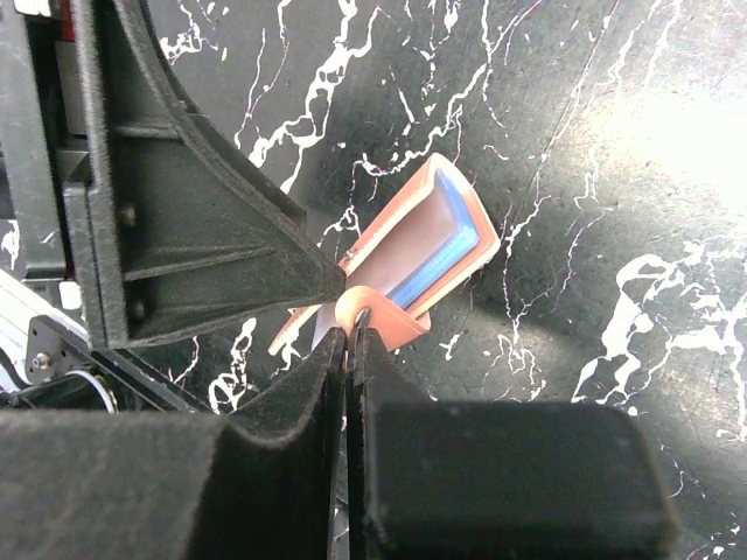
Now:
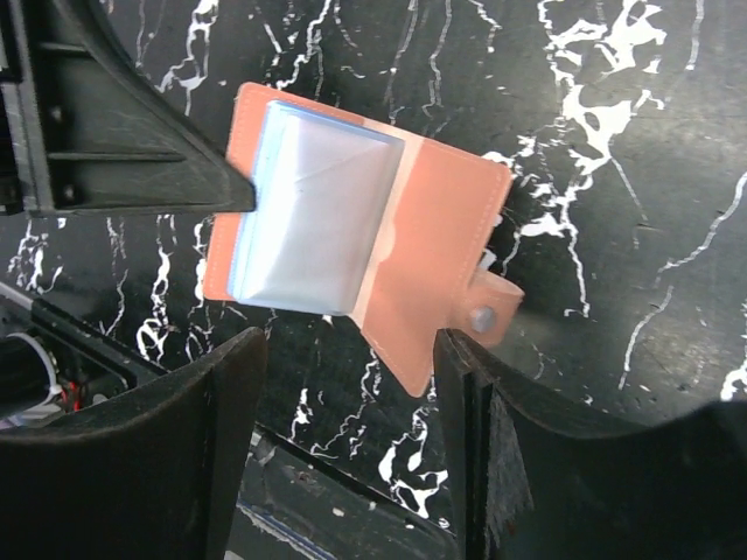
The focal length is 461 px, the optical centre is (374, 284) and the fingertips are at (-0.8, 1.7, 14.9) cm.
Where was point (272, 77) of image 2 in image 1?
[400, 147]
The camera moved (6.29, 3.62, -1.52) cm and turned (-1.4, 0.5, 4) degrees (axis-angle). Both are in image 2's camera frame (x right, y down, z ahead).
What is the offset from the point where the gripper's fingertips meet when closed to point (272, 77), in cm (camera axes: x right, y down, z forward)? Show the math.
In image 1: (400, 147)
Lens distortion: small
With the camera's turn undone = (400, 147) rotated by (1.4, -0.5, -4) degrees = (386, 133)
Disparity in x = 386 - 272 = 114 px
Pixels from centre = 386 - 374 = 12 px
Depth = (focal length * move right - pixels from centre * move ahead) / disparity = (461 * 6.29 - 12 * (-1.52)) / 114 = (2899.69 - (-18.24)) / 114 = 2917.93 / 114 = 25.6 cm
Right of the camera = (x - centre x) * depth / focal length = (272 - 374) * 25.6 / 461 = -5.7 cm
Down from the camera = (y - centre y) * depth / focal length = (77 - 284) * 25.6 / 461 = -11.5 cm
Offset = (right, down, depth) - fingertips = (-5.7, -11.5, 25.6) - (-0.8, 1.7, 14.9) = (-4.9, -13.2, 10.7) cm
Between the fingers? no
